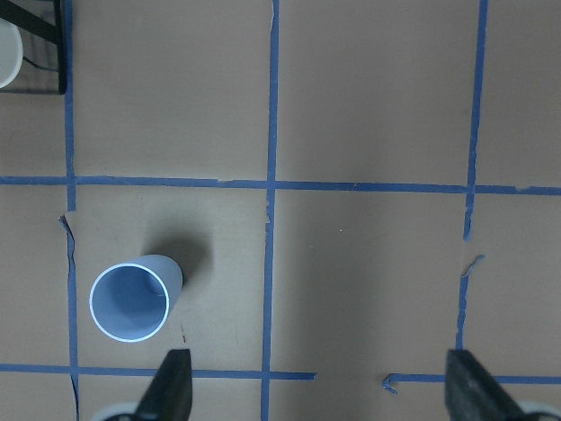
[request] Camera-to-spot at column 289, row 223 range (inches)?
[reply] 20.0 in.
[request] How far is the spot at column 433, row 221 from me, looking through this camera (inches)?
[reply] 20.0 in.
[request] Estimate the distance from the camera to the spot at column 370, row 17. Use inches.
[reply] 19.1 in.
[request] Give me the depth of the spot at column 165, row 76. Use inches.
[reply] 19.4 in.
